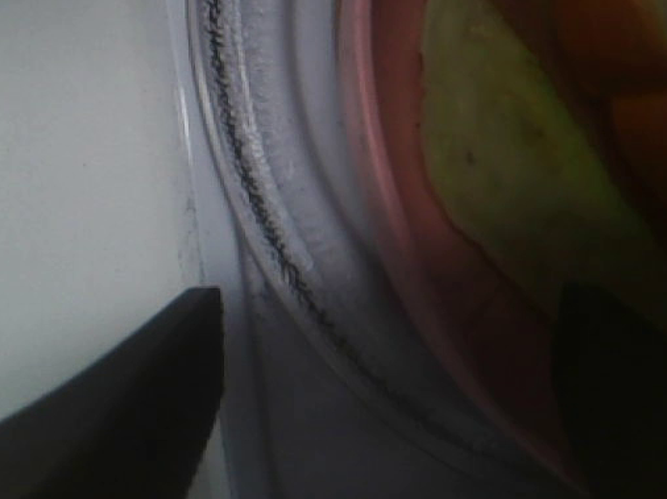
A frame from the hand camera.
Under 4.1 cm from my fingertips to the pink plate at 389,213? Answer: yes
